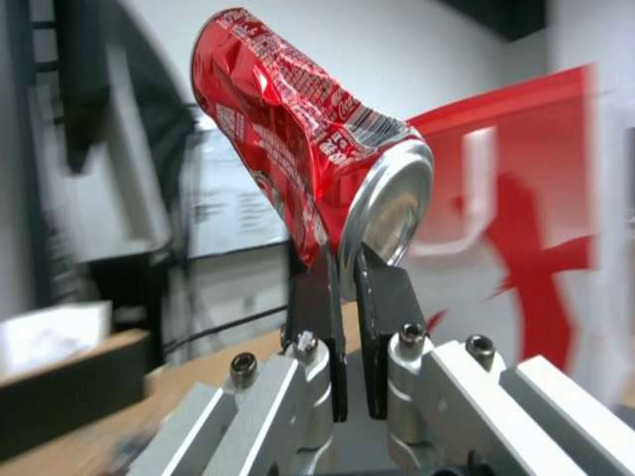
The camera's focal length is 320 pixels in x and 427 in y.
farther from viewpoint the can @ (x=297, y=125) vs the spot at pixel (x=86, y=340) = the spot at pixel (x=86, y=340)
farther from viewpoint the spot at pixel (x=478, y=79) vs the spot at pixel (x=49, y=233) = the spot at pixel (x=478, y=79)
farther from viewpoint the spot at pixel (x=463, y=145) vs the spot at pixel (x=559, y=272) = the spot at pixel (x=463, y=145)
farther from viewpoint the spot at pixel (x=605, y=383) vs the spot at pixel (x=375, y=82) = the spot at pixel (x=375, y=82)
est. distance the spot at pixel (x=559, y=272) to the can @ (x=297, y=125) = 338 mm
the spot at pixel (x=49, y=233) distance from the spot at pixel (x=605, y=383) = 898 mm
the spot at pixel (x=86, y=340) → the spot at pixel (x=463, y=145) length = 596 mm
